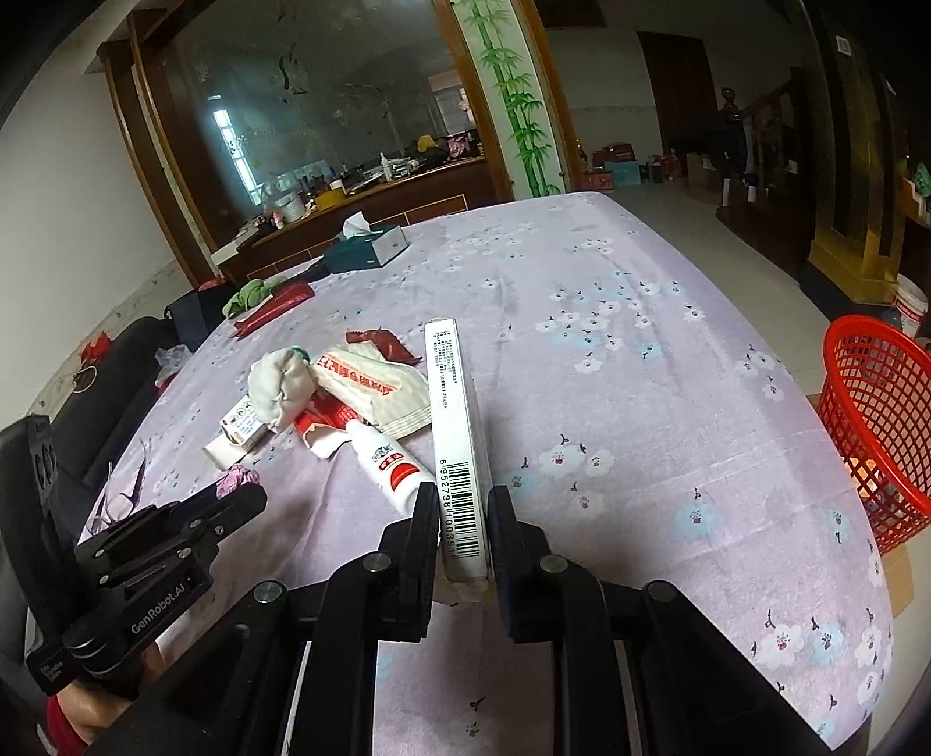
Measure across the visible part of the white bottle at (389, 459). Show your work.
Actual size: about 2.7 cm
Endpoints: (369, 477), (403, 448)
Size in pixels = sqrt((403 - 369)^2 + (477 - 448)^2) = 45 px
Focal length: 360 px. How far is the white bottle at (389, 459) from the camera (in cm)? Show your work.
Distance from the camera = focal length * actual size / size in pixels = 360 * 2.7 / 45 = 21.6 cm
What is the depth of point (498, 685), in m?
0.122
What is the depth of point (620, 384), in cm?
23.6
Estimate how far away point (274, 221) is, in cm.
113.3
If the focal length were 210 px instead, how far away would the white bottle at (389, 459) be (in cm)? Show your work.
Distance from the camera = focal length * actual size / size in pixels = 210 * 2.7 / 45 = 12.6 cm
